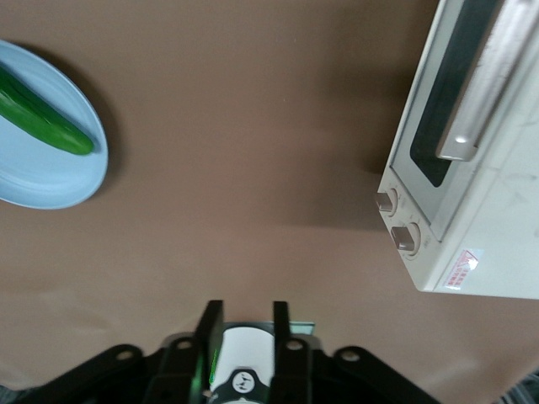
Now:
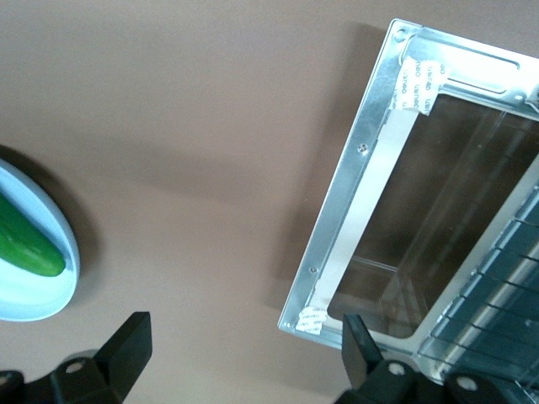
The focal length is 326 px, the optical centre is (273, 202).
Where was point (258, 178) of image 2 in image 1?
[236, 29]
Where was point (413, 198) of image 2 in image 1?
[358, 21]
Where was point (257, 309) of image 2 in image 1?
[256, 156]
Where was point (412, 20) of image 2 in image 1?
out of view
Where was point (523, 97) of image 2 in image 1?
out of view
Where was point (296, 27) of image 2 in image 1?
out of view
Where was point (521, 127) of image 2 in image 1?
out of view
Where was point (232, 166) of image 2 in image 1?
[214, 21]
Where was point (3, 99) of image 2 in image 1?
out of view
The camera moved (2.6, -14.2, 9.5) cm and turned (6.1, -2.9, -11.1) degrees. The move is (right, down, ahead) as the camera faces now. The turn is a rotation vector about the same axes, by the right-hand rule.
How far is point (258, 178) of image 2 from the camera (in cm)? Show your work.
Same point in image 1: (236, 29)
Lens distortion: small
Corrected for the turn = (236, 29) rotated by (-6.1, 2.9, 11.1) degrees = (283, 69)
Shift in y = 69 - 178 = -109 px
Pixels from centre = 69 - 202 = -133 px
Depth = (focal length × move down - pixels from centre × move ahead) / shift = (326 × (-14.2) - (-133) × 9.5) / (-109) = (-4629.2 - (-1263.5)) / (-109) = -3365.7 / (-109) = 30.9 cm
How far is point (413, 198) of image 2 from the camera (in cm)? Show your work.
Same point in image 1: (358, 21)
Lens distortion: small
Corrected for the turn = (358, 21) rotated by (-6.1, 2.9, 11.1) degrees = (400, 82)
Shift in y = 82 - 198 = -116 px
Pixels from centre = 82 - 202 = -120 px
Depth = (focal length × move down - pixels from centre × move ahead) / shift = (326 × (-14.2) - (-120) × 9.5) / (-116) = (-4629.2 - (-1140)) / (-116) = -3489.2 / (-116) = 30.1 cm
